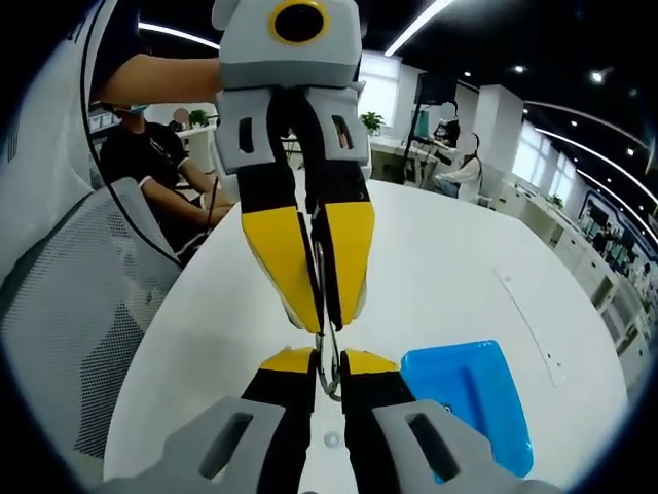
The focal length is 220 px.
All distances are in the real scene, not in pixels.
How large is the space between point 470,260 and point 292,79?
17.56 inches

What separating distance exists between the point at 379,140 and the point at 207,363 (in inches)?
102.32

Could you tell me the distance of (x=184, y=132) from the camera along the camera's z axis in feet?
7.415

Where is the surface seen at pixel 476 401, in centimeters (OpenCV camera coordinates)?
(15.8, 16.3, 15.4)

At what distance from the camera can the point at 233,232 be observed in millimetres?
356

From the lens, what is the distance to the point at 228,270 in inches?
10.99

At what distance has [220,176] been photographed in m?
0.081

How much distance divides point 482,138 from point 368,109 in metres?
2.265

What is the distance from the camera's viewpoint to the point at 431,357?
16.1 centimetres

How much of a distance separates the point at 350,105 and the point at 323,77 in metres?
0.024

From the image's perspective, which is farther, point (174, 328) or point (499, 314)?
point (499, 314)

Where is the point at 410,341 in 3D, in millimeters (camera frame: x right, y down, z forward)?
(93, 105, 228)

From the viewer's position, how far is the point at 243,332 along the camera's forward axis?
0.208 m

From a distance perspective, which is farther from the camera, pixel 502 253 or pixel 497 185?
pixel 497 185

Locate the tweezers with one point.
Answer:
(329, 341)

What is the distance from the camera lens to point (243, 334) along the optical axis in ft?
0.675

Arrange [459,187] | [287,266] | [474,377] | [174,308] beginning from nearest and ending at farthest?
1. [287,266]
2. [474,377]
3. [174,308]
4. [459,187]

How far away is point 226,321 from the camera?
21.4 cm
